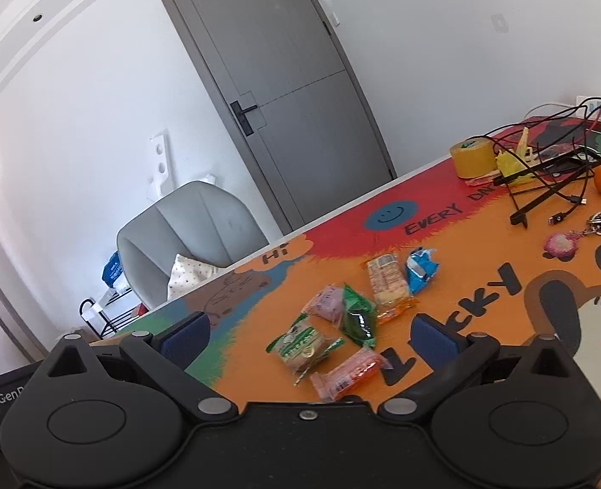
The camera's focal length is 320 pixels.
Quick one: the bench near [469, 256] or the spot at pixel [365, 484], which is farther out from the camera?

The bench near [469, 256].

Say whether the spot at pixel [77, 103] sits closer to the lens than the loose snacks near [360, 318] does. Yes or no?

No.

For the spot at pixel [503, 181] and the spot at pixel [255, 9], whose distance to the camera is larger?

The spot at pixel [255, 9].

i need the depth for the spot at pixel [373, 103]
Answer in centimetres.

Approximately 175.9 cm.

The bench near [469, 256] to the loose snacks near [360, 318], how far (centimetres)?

Approximately 15.3 cm.

